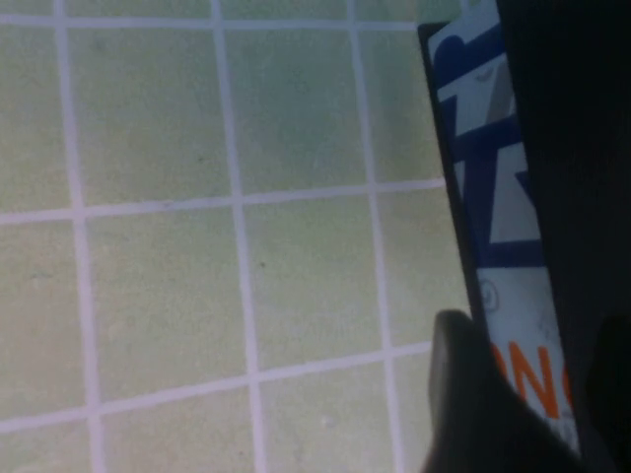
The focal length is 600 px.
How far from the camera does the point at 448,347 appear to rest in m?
0.103

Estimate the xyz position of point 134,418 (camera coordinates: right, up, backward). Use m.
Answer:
(-0.044, -0.042, -0.148)

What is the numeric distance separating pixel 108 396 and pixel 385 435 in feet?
0.250

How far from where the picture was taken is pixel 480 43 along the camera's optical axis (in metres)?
0.166

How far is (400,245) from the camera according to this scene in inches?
6.89

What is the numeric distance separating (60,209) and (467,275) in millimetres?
114

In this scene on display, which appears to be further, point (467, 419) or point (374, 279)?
point (374, 279)

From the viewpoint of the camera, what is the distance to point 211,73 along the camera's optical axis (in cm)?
15.9

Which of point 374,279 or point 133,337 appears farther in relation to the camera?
point 374,279

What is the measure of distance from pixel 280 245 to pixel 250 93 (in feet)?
0.139

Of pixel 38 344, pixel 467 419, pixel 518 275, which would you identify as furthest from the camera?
pixel 518 275

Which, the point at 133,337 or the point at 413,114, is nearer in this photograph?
the point at 133,337

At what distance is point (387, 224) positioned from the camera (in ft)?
0.571

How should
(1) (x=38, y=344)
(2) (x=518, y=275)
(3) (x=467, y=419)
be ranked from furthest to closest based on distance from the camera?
(2) (x=518, y=275), (1) (x=38, y=344), (3) (x=467, y=419)

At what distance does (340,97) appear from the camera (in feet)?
0.562

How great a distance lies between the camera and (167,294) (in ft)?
0.498

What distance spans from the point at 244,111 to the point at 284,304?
5.3 centimetres

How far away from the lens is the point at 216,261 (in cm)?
15.6

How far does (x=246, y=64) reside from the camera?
16.3cm

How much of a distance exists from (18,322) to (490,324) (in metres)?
0.124

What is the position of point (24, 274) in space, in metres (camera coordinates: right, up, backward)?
(-0.068, -0.006, -0.141)

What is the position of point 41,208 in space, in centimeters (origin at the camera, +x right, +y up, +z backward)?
(-6.5, 1.0, -14.3)
